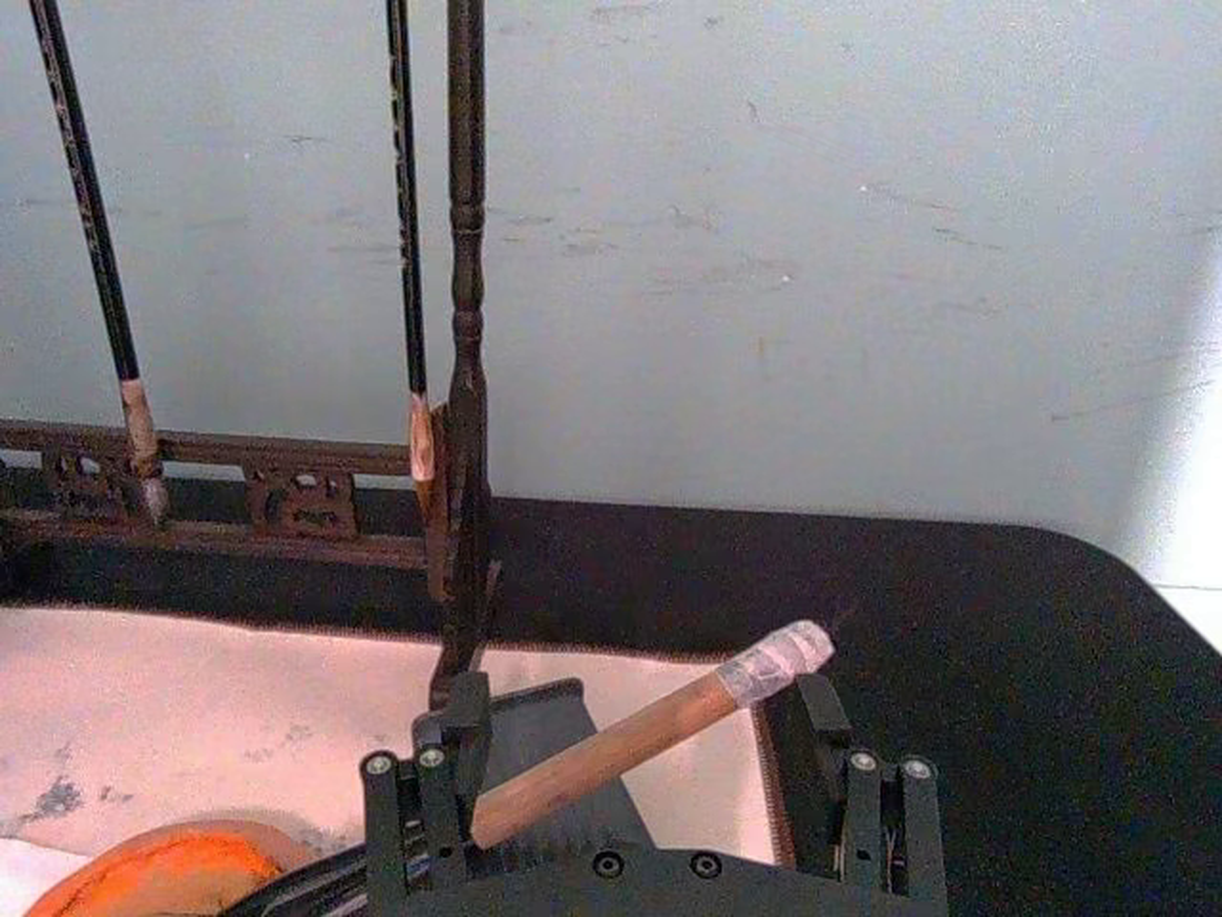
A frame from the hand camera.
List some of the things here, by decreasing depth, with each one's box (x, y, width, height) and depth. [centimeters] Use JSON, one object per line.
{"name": "dark wooden brush stand", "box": [0, 0, 498, 705], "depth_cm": 32.9}
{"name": "beige cloth mat", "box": [0, 608, 773, 254], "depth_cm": 30.9}

